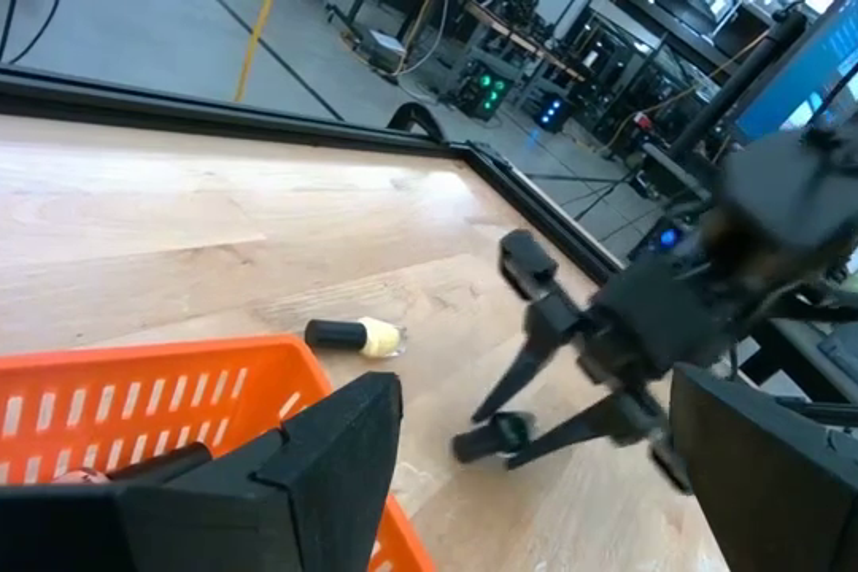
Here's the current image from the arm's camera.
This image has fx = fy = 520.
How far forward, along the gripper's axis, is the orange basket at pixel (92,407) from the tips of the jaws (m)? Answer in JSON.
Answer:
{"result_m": 0.037}
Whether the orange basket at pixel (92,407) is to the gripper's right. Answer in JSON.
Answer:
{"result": false}
